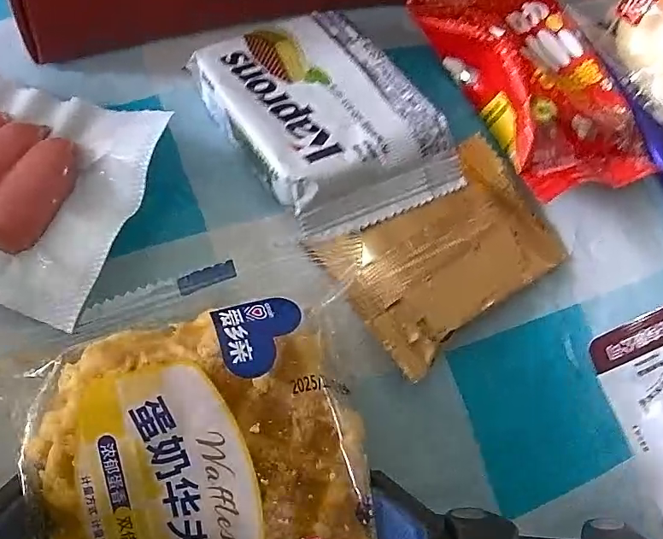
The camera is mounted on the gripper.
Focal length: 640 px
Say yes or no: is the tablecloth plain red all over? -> No, it's blue and white.
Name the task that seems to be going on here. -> Picking up packaged snacks
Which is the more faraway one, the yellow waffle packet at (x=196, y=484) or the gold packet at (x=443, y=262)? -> the gold packet
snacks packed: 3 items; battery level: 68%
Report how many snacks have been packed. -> 3 items
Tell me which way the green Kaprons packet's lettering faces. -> The Kaprons packet is mostly white, not green, and its lettering looks upside down from this view.
